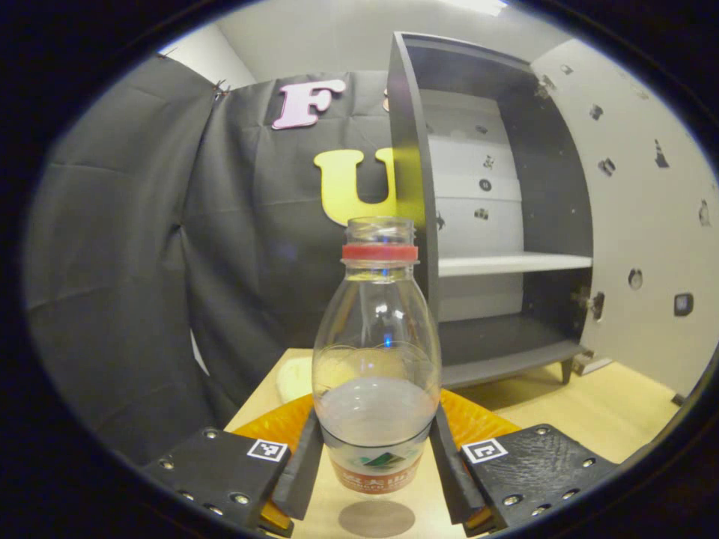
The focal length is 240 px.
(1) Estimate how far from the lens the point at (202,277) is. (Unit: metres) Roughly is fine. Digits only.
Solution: 0.72
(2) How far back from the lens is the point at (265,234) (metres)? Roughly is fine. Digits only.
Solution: 0.75
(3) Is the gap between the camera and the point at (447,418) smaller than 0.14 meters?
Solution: yes
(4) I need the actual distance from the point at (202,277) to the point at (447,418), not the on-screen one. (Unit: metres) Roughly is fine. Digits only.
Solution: 0.88
